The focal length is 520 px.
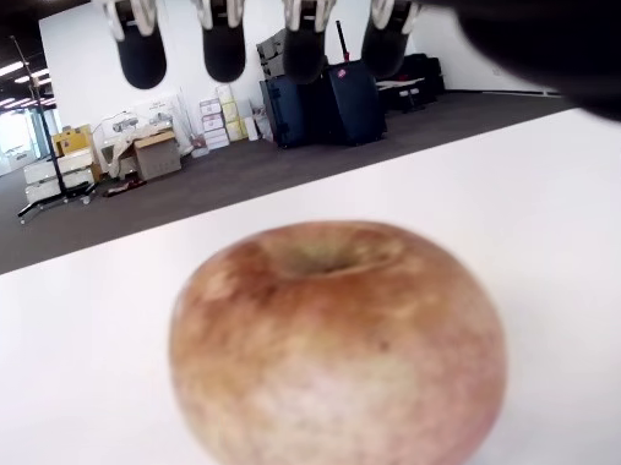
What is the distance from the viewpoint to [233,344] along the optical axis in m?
0.10

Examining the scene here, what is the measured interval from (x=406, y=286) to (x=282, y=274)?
0.085 ft

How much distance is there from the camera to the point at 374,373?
0.09 metres

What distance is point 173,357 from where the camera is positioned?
0.11m

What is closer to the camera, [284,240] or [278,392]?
[278,392]

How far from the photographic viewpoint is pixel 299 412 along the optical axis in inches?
3.47

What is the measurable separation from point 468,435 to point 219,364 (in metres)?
0.05

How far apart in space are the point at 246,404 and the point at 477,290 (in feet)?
0.18

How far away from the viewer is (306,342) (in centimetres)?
9.0

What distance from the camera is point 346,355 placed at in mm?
89

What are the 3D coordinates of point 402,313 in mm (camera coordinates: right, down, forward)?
(17, 15, 94)

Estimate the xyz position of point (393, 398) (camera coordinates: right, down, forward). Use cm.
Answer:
(1.5, 3.0, 8.8)

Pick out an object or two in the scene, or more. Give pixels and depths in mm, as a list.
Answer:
- reddish-yellow apple [339,365]: 88 mm

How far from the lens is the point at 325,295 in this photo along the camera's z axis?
96mm

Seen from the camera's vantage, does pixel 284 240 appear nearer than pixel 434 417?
No

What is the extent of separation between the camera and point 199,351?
0.324 ft
